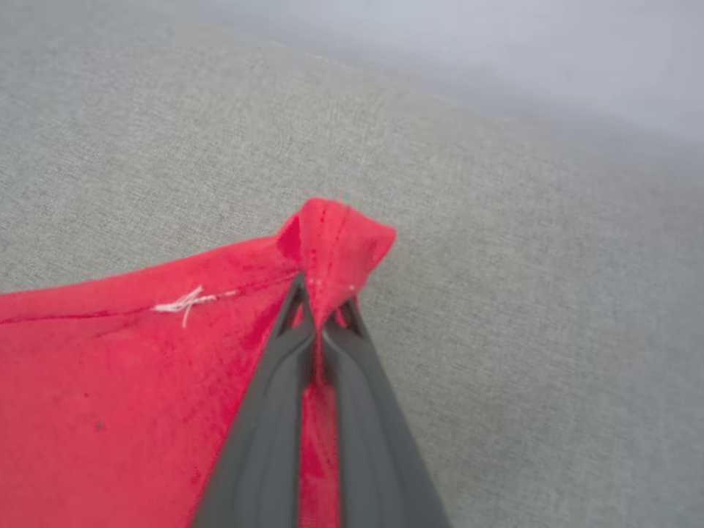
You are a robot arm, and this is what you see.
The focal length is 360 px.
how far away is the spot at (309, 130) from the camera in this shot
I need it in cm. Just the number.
23.4
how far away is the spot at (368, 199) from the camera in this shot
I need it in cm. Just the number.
22.0
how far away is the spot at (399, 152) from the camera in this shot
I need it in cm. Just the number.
23.6
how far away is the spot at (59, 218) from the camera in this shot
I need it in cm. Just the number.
19.3
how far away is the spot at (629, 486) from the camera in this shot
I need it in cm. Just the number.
18.9
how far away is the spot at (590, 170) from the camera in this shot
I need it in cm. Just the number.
25.2
